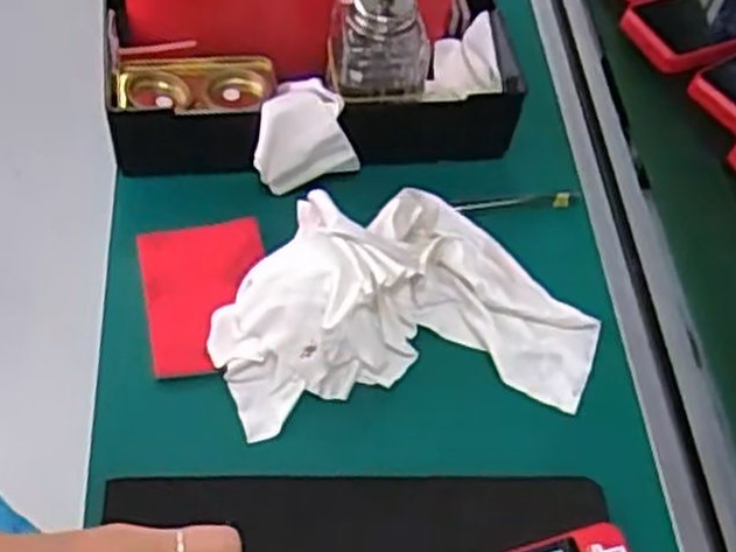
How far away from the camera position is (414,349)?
51.0 cm

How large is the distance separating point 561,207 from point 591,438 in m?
0.163

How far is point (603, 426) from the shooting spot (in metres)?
0.498

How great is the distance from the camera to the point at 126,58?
56.2 cm

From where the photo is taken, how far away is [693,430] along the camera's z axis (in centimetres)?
50.1

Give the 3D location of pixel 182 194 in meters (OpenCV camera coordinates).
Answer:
(-0.113, -0.049, 0.555)

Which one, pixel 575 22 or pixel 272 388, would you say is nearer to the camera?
pixel 272 388

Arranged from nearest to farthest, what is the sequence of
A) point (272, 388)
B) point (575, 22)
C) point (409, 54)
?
1. point (272, 388)
2. point (409, 54)
3. point (575, 22)

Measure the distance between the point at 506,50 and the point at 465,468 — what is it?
28.4cm

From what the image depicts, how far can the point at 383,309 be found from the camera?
496 mm

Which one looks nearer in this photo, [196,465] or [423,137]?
[196,465]

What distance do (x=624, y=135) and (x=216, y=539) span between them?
0.422m

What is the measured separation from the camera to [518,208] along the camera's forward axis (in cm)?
58.0

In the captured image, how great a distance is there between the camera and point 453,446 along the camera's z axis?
18.69 inches

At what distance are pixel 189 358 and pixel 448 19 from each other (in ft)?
0.981

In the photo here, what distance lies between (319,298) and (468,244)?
0.111m

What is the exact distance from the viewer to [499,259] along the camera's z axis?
542 millimetres

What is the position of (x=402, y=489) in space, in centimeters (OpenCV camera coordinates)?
(1.8, 10.8, 45.4)

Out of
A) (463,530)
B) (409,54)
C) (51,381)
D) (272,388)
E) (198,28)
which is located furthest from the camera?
(51,381)

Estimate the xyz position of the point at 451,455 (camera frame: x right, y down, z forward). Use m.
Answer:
(0.044, 0.094, 0.471)

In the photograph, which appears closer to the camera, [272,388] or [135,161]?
[272,388]

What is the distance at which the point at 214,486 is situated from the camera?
1.454 feet

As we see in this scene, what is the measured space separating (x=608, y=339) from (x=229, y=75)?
27.9cm
